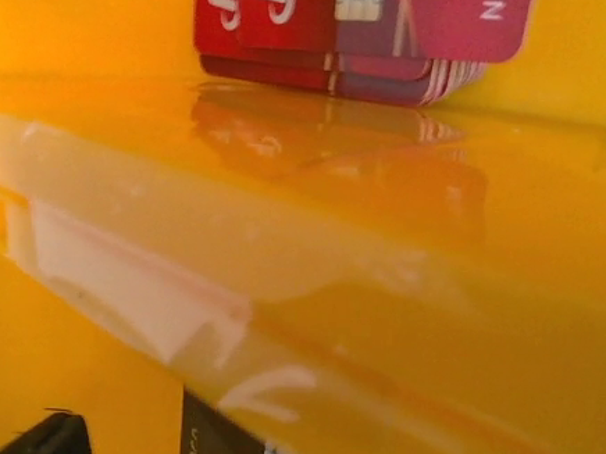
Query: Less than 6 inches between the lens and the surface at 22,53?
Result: Yes.
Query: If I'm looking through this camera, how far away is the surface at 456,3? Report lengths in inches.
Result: 3.3
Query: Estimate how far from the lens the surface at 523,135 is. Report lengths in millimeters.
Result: 80
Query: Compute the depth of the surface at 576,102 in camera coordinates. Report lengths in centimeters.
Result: 9.3
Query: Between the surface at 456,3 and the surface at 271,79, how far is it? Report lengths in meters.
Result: 0.038
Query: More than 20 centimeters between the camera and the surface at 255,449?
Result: No.
